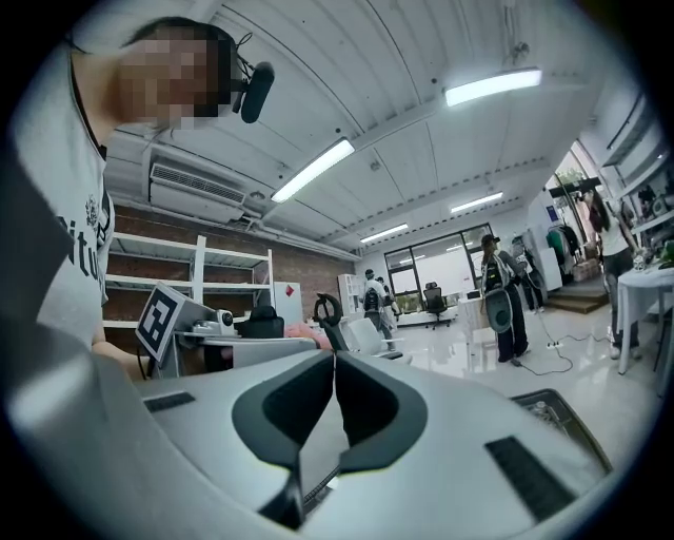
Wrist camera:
camera depth of the point at <257, 219>: 2.3 meters
depth to the point at <476, 276>: 3.3 meters
distance the point at <462, 248> to the point at <257, 219>: 4.8 meters
nearer item, the point at <405, 242> vs the point at <276, 143>: The point at <276, 143>
estimated 3D distance, the point at <405, 242> to the point at <276, 143>: 4.1 meters
